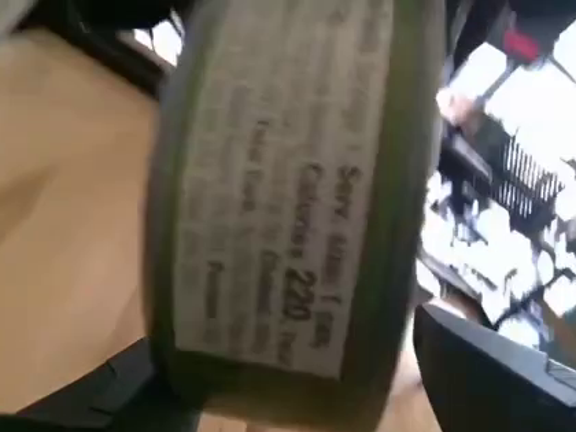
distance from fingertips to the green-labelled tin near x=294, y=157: 5.8 cm
